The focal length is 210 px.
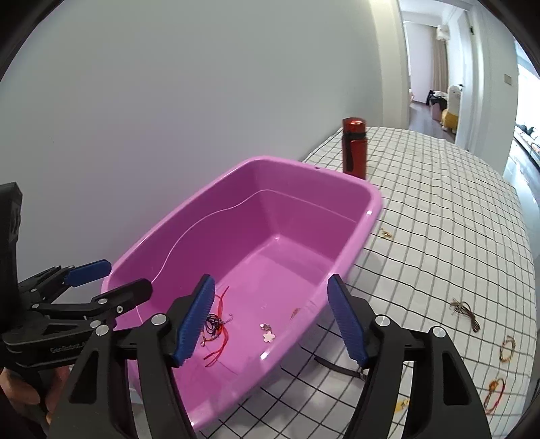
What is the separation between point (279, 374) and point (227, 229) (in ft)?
0.878

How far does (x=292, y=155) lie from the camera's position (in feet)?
2.160

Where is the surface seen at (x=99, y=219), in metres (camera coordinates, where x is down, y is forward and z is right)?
(-0.020, 0.274, -0.304)

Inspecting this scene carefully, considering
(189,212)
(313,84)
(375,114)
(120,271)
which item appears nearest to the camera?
(120,271)

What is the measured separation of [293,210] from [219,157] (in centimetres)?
21.6

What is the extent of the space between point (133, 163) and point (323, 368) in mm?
468

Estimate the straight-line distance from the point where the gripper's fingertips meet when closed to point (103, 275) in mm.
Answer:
183

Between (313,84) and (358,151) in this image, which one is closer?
(358,151)

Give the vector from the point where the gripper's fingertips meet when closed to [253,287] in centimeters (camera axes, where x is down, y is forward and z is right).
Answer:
(7.4, 25.8, -3.4)

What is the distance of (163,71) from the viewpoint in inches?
10.10

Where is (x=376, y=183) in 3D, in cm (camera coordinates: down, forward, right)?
(-13.5, 53.4, 30.7)

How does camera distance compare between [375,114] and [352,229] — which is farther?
[375,114]

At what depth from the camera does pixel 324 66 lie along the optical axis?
2.036ft

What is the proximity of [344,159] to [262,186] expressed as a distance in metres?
0.275

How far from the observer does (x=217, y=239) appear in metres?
0.367

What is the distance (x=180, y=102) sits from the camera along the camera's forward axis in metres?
0.318

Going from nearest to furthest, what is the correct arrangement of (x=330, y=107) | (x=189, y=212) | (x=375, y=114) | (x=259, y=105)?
(x=189, y=212)
(x=259, y=105)
(x=330, y=107)
(x=375, y=114)

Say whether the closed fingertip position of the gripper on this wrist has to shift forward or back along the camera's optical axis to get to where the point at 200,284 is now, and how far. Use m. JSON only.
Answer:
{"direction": "back", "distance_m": 0.027}

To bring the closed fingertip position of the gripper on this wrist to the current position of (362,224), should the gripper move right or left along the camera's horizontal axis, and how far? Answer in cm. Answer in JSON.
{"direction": "right", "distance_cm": 9.4}

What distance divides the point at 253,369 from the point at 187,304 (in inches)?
3.32

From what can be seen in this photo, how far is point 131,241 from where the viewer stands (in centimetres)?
34.1

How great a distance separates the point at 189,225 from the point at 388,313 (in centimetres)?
36.7

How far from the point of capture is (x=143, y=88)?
247 millimetres

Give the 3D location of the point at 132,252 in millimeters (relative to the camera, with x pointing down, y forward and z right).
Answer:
(31, 251, -201)

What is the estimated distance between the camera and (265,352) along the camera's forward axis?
0.446ft

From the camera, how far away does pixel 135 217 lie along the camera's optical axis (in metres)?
0.336

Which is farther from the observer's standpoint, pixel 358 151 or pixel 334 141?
pixel 334 141
